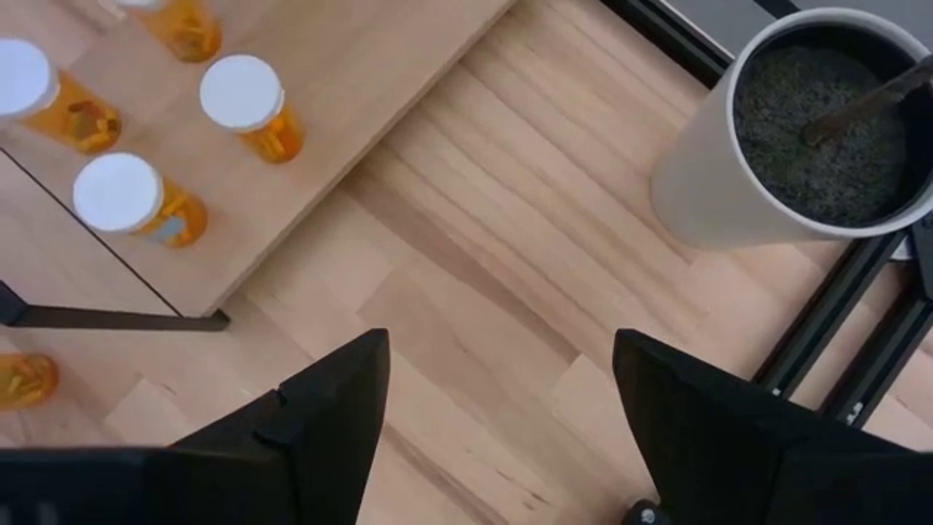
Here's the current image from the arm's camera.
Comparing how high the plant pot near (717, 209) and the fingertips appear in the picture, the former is higher.
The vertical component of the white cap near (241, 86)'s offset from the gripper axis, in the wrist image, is 6 cm up.
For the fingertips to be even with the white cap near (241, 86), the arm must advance 20 cm.
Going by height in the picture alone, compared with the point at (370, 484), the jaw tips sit higher.
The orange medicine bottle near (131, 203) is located 25 cm from the end effector's fingertips.
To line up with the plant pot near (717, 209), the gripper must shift right.
